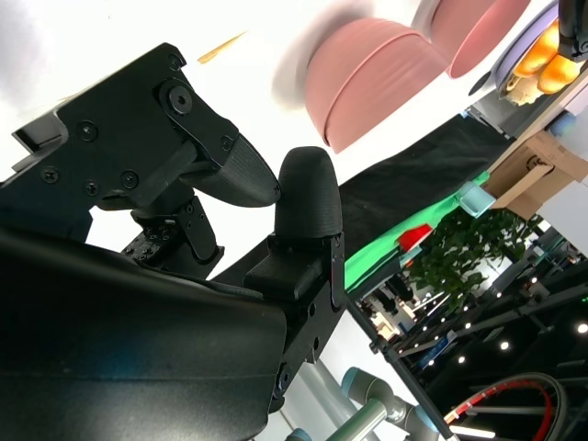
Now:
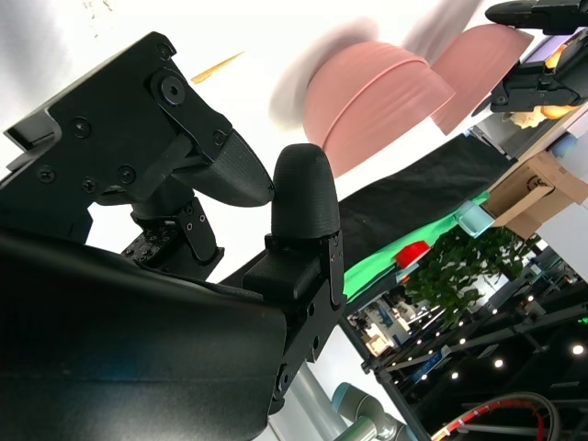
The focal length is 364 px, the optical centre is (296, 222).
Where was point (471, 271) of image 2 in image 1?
[474, 255]
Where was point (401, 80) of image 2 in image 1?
[398, 53]
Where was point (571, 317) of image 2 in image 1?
[575, 296]
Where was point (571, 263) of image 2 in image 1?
[573, 242]
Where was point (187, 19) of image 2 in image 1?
[193, 0]
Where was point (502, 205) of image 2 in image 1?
[502, 186]
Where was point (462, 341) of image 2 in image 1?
[468, 325]
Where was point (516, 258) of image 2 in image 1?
[519, 240]
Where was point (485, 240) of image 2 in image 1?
[487, 223]
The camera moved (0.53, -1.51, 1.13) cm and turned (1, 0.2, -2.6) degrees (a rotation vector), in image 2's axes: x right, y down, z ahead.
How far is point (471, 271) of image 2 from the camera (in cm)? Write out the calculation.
Same point in image 1: (474, 255)
Lens distortion: small
Without the rotation = (474, 255) rotated by (-1, -0.2, 2.6) degrees = (471, 269)
Shift in y = 269 − 271 = -2 px, too small to triangulate
Depth by eye ≈ 395.8 cm
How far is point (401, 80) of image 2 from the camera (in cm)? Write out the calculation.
Same point in image 1: (398, 53)
Lens distortion: small
Without the rotation = (398, 53) rotated by (-1, -0.2, 2.6) degrees = (403, 66)
Shift in y = 66 − 80 = -14 px
Pixels from centre = 66 − 222 = -156 px
Depth = (focal length × move down − pixels from centre × move ahead) ÷ shift = (364 × (-1.51) − (-156) × 1.13) ÷ (-14) = (-549.64 − (-176.28)) ÷ (-14) = -373.36 ÷ (-14) = 26.7 cm
